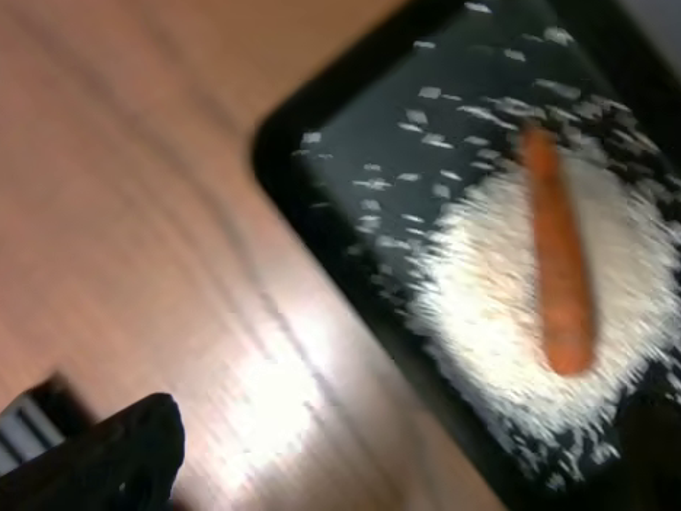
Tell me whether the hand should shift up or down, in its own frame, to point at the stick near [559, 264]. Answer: down
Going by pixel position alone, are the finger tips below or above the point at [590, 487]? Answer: above
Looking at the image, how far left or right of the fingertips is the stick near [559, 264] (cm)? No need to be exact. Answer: 8 to the right
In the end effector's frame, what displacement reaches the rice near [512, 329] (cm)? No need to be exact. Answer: 6 to the right; 8 down; 14 forward
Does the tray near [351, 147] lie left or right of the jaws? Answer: left
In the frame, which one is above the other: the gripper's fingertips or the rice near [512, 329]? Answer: the rice near [512, 329]
